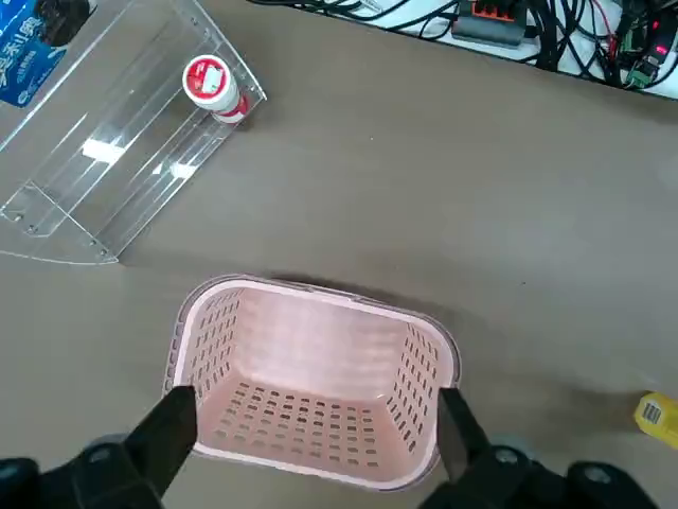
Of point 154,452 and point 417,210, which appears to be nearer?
point 154,452

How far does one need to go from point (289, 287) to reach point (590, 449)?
1.784 feet

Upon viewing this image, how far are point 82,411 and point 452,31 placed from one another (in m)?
0.761

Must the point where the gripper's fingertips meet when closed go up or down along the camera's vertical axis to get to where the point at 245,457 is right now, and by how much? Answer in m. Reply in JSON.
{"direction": "down", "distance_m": 0.161}

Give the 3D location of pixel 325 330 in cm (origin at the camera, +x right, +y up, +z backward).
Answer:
(-2.2, -10.1, -59.4)

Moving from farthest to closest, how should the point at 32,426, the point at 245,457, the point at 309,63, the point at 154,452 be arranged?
the point at 32,426, the point at 309,63, the point at 245,457, the point at 154,452

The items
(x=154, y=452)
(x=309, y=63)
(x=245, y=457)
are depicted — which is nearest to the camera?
(x=154, y=452)

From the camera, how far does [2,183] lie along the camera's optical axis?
56.5 cm

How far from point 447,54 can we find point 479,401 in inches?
19.81

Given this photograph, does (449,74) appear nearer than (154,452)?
No

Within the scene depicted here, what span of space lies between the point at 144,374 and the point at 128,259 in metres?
0.172

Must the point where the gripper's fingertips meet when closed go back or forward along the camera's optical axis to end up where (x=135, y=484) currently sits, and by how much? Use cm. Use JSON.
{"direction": "back", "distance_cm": 7.6}

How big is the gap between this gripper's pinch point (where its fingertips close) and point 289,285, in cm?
28.1

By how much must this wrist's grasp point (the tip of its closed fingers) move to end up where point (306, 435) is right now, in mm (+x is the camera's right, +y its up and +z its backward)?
(-34, -164, -348)

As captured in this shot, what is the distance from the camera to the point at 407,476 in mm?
439

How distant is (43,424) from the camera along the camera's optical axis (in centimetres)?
60.6

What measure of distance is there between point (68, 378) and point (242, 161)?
40.9cm

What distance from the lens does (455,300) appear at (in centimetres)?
59.9

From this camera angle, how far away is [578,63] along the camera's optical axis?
22.43 inches

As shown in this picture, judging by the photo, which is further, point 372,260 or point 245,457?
point 372,260

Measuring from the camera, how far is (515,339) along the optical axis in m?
0.606

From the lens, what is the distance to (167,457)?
11.8cm

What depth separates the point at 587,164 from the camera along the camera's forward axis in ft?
1.918

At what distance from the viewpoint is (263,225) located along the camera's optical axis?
586 mm

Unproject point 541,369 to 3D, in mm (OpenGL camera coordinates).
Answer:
(300, -163, -611)

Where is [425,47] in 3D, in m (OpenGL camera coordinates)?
(0.117, 0.296, -0.567)

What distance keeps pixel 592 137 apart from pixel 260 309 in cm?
53.5
